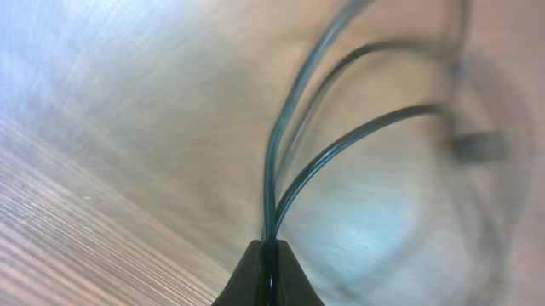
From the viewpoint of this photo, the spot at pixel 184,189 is 13.1 cm away.
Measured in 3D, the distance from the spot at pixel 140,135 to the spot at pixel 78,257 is 6.8 cm.
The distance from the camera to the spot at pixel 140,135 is 12.3 cm.
